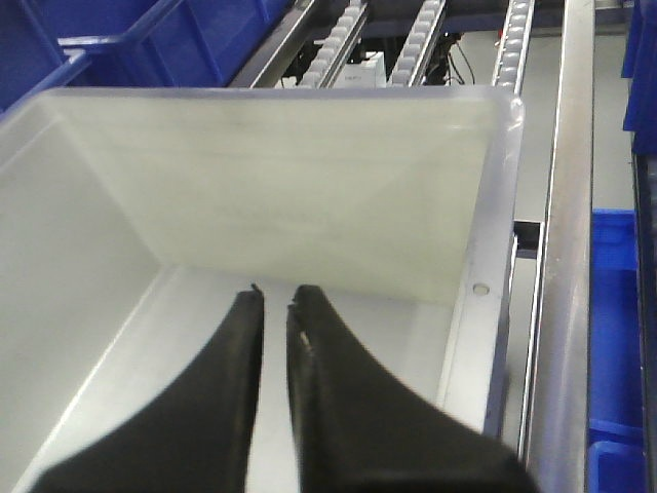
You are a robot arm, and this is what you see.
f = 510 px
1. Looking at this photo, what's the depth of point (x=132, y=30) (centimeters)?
63.5 cm.
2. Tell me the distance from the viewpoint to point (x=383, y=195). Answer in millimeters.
356 mm.
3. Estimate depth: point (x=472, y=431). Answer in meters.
0.063 m.
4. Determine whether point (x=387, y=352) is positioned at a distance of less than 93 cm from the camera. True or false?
True.
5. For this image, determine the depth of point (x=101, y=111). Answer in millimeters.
401 mm.
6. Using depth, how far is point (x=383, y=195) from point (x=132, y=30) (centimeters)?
45.4 cm.
